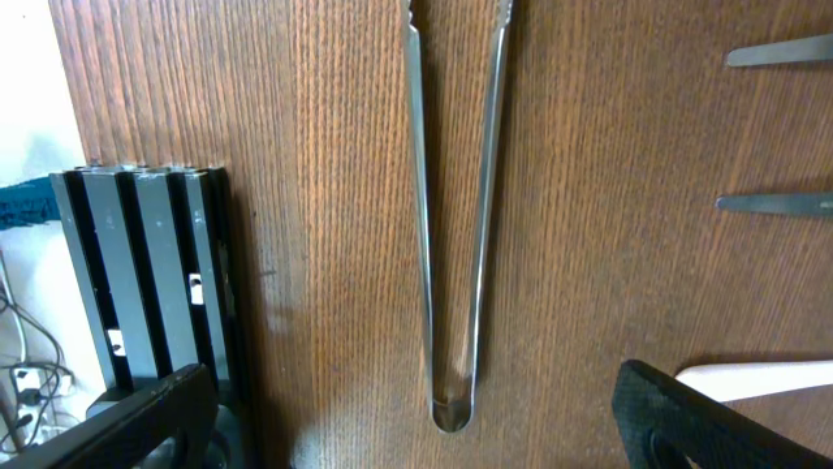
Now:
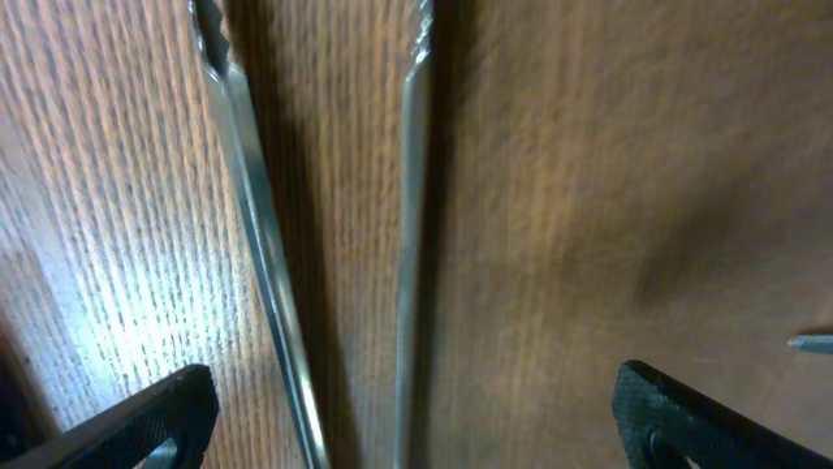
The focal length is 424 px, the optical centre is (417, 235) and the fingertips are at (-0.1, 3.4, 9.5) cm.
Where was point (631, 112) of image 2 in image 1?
[608, 57]
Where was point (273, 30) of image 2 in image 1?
[430, 14]
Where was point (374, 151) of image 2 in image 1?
[473, 79]
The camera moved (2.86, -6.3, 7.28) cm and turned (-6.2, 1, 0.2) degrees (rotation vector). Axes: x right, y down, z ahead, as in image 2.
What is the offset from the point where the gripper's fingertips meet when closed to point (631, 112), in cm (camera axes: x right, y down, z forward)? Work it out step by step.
Same point in image 1: (608, 57)
Lens distortion: small
With the camera's turn undone = (608, 57) rotated by (6.2, -1, -0.2) degrees = (608, 1)
Shift in y = 1 − 112 = -111 px
Pixels from centre = 1 − 235 = -234 px
Depth = (focal length × move down − pixels from centre × move ahead) / shift = (424 × (-6.3) − (-234) × 7.28) / (-111) = (-2671.2 − (-1703.52)) / (-111) = -967.68 / (-111) = 8.7 cm
Right of the camera = (x − centre x) × depth / focal length = (631 − 417) × 8.7 / 424 = 4.4 cm
Down from the camera = (y − centre y) × depth / focal length = (112 − 235) × 8.7 / 424 = -2.5 cm
From the fingertips = (right, down, depth) − fingertips = (4.4, -2.5, 8.7) − (-0.1, 3.4, 9.5) = (4.5, -5.9, -0.8) cm
Between the fingers? no
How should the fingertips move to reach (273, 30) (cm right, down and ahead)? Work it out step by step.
Same point in image 1: (430, 14)
Lens distortion: small
With the camera's turn undone = (430, 14) rotated by (6.2, -1, -0.2) degrees = (422, -48)
Shift in x = 422 − 273 = 149 px
Pixels from centre = 422 − 417 = 5 px
Depth = (focal length × move right − pixels from centre × move ahead) / shift = (424 × 2.86 − 5 × 7.28) / 149 = (1212.64 − 36.4) / 149 = 1176.24 / 149 = 7.9 cm
Right of the camera = (x − centre x) × depth / focal length = (273 − 417) × 7.9 / 424 = -2.7 cm
Down from the camera = (y − centre y) × depth / focal length = (30 − 235) × 7.9 / 424 = -3.8 cm
From the fingertips = (right, down, depth) − fingertips = (-2.7, -3.8, 7.9) − (-0.1, 3.4, 9.5) = (-2.6, -7.2, -1.6) cm
Between the fingers? no
